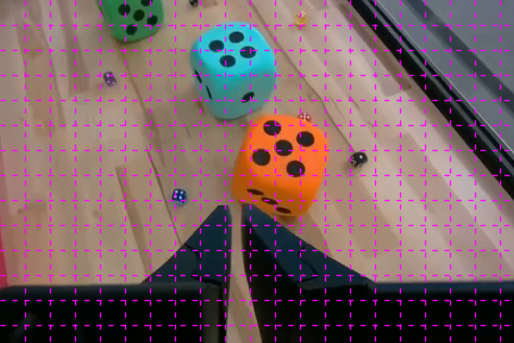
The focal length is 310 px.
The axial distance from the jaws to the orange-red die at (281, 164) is seventeen centimetres.
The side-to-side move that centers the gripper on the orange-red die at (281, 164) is five centimetres right.
